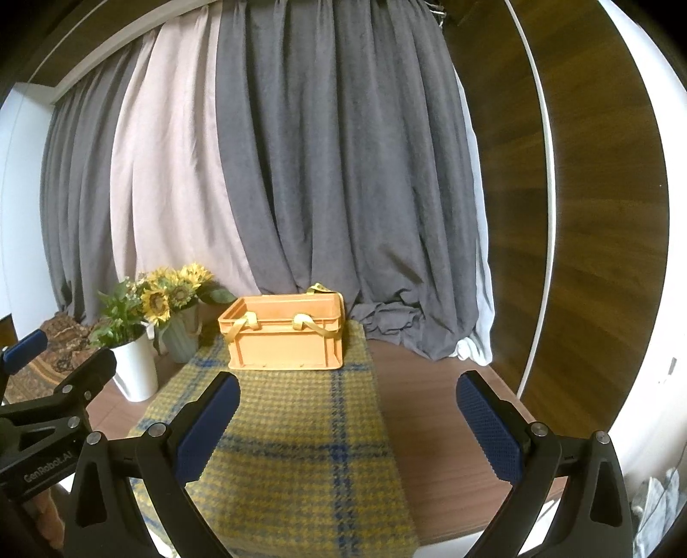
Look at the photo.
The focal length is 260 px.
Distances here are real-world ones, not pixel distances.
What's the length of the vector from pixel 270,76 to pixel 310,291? About 639 mm apart.
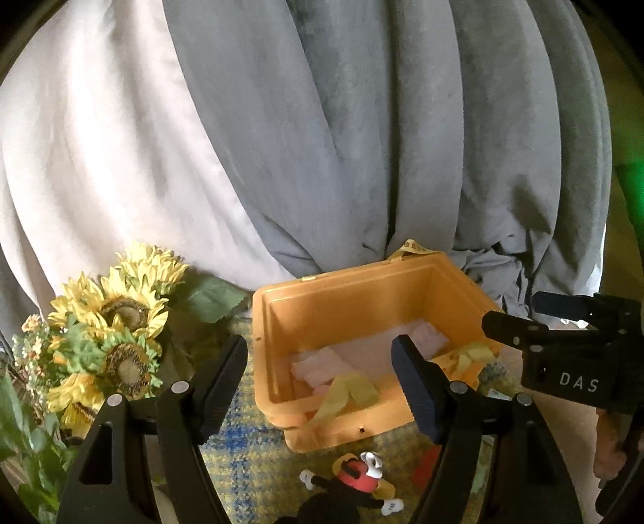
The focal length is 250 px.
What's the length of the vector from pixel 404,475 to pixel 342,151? About 401 mm apart.
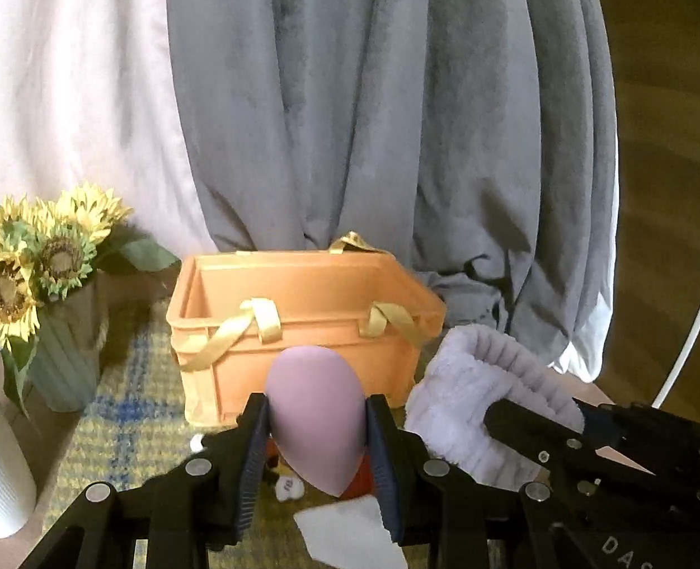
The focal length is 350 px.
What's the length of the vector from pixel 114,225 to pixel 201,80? About 214 mm apart.
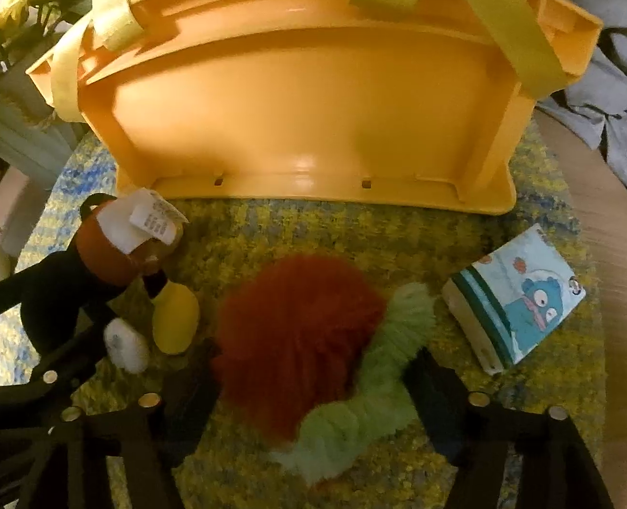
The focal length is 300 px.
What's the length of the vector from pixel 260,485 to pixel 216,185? About 176 mm apart.
